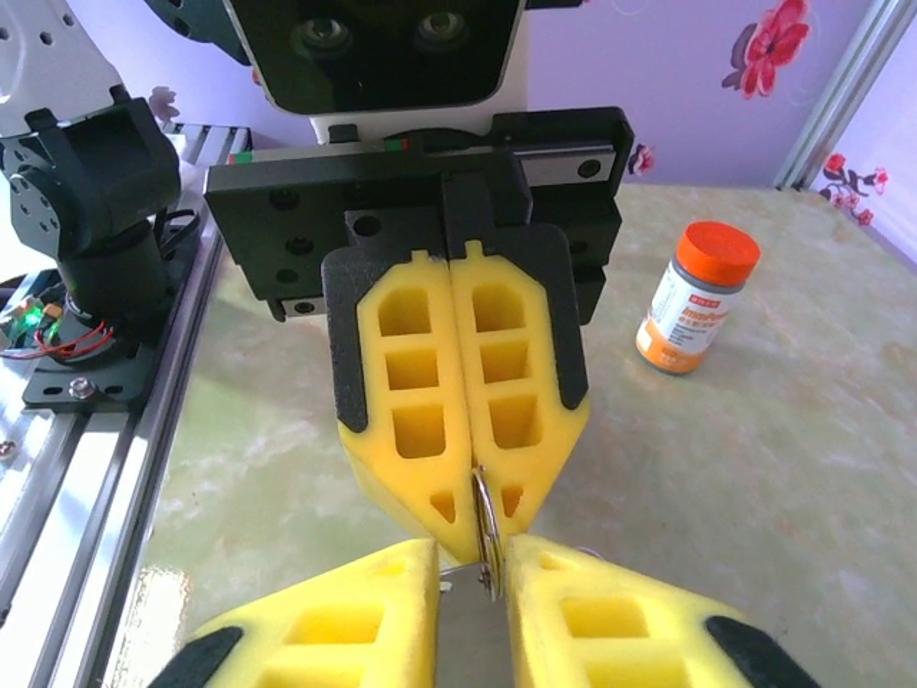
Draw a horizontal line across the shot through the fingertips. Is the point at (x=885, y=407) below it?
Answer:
No.
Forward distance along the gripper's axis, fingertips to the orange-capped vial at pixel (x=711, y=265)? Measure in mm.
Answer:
284 mm from the fingertips.
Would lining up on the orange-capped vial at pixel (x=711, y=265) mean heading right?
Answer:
Yes
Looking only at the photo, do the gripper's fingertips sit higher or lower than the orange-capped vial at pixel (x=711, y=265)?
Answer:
In the photo, the gripper's fingertips appear lower than the orange-capped vial at pixel (x=711, y=265).
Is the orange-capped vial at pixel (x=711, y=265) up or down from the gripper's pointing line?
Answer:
Shift down.
